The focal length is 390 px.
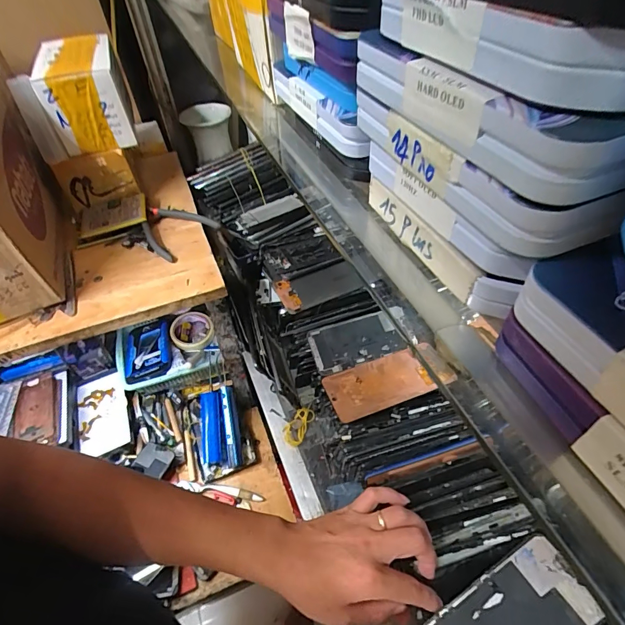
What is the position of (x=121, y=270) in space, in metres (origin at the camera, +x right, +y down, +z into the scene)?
(-0.252, -0.055, 0.516)

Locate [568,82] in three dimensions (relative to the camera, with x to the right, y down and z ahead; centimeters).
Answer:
(5.4, -4.8, 8.2)

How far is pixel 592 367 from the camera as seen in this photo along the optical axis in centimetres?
9.1

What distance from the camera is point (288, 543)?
363mm

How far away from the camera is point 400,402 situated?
0.478m

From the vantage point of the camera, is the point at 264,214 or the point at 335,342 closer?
the point at 335,342

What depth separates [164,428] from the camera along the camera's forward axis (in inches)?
30.55

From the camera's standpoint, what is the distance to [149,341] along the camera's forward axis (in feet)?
2.788

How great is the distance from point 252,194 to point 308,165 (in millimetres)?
485

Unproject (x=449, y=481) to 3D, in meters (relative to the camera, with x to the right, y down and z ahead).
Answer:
(0.155, 0.192, 0.443)

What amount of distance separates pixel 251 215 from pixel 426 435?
434 millimetres

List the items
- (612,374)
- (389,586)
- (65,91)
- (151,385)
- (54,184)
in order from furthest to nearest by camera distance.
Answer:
(151,385) → (54,184) → (65,91) → (389,586) → (612,374)

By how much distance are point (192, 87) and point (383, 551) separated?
0.832m

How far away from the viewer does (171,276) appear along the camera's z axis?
0.507m

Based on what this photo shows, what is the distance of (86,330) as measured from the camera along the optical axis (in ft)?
1.502

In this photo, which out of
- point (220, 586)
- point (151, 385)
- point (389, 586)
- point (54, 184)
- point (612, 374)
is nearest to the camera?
point (612, 374)

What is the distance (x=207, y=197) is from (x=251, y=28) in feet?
1.485

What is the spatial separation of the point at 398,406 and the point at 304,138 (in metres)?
0.347

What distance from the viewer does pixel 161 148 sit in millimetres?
735

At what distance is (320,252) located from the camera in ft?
2.008

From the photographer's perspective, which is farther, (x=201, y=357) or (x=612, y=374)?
(x=201, y=357)

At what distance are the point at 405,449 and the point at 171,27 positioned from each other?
762 mm

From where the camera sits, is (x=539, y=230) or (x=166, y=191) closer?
(x=539, y=230)
